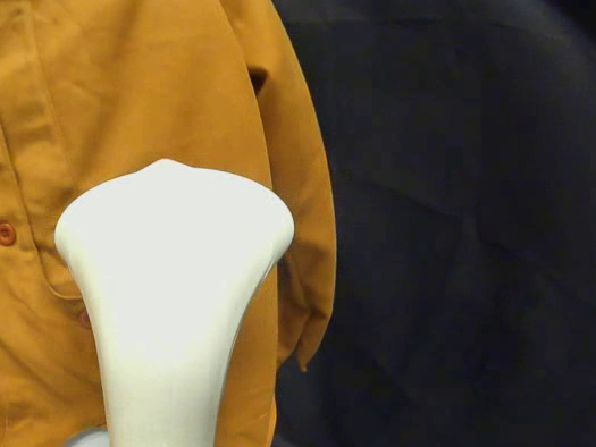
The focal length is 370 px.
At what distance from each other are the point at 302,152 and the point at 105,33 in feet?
0.566

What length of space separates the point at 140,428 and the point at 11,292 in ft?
0.553

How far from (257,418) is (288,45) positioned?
0.388m

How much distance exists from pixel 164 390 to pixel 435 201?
58.8 centimetres

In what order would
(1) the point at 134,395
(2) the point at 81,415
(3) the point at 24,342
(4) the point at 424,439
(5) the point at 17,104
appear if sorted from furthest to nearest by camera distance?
(4) the point at 424,439 > (2) the point at 81,415 > (3) the point at 24,342 > (5) the point at 17,104 > (1) the point at 134,395

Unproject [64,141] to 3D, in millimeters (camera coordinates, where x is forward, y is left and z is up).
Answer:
(187, 131, 64)

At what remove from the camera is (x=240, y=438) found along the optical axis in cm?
30.4

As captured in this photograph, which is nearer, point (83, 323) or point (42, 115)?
point (42, 115)

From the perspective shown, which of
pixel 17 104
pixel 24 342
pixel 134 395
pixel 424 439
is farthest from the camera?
pixel 424 439

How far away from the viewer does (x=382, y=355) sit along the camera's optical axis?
2.320 ft

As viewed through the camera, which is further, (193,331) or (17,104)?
(17,104)

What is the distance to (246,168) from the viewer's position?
253mm

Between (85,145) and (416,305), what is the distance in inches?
23.94

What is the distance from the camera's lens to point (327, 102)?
0.725 metres

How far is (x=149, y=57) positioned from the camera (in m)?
0.204

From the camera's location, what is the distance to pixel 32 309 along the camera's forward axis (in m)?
0.190

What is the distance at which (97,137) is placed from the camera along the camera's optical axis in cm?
20.0

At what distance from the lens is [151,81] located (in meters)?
0.209

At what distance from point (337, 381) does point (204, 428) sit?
0.779 meters

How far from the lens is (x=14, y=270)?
184mm

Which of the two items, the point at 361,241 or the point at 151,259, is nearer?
the point at 151,259

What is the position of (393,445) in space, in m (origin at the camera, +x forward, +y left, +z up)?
(0.666, -0.258, -0.515)

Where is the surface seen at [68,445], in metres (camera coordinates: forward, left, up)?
(0.219, 0.187, -0.219)
